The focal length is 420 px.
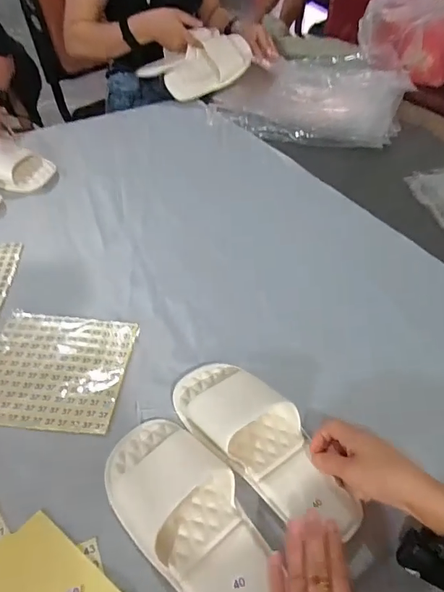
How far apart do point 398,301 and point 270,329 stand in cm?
18.5

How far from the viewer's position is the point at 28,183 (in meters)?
0.77

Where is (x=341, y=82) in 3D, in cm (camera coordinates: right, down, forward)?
(30.1, -53.1, 107.4)

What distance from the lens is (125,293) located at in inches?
23.56

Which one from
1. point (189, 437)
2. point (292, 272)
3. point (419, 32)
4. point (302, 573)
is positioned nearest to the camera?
point (302, 573)

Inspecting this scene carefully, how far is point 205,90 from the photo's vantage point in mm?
1058

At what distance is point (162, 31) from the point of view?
1.05 m

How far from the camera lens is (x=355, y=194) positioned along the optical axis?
114.5cm

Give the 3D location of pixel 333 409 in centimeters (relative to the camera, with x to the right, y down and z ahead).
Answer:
(13.5, 13.8, 48.7)

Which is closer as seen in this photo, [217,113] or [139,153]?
[139,153]

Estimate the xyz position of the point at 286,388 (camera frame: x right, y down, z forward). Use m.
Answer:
(0.081, 0.116, 0.507)

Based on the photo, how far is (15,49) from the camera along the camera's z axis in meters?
1.26

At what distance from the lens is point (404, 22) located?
1.16m

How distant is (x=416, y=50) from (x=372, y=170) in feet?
1.10

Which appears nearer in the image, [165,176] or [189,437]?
[189,437]

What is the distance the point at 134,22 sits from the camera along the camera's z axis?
1.05 meters

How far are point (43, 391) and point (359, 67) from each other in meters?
1.11

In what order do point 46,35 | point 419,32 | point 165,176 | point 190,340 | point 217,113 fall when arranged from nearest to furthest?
point 190,340 → point 165,176 → point 217,113 → point 419,32 → point 46,35

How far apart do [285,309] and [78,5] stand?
0.95 meters

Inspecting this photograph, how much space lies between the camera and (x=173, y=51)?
1.06 meters

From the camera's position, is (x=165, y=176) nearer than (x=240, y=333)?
No

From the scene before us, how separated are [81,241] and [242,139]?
0.45 m

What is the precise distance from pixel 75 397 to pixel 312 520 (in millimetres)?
295
